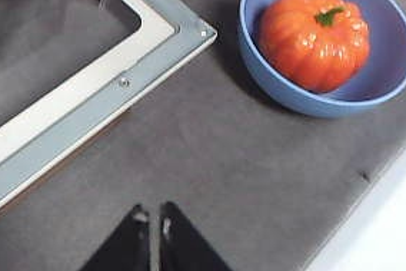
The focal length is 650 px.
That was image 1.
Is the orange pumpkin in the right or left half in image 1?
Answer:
Right.
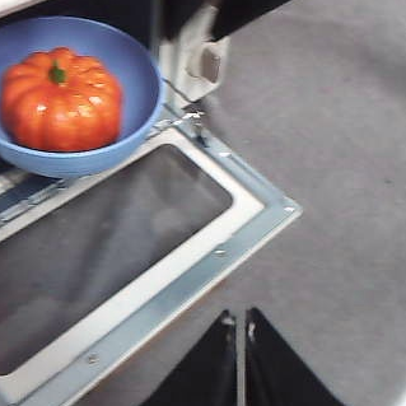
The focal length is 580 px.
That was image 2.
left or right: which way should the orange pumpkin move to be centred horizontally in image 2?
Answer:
Right.
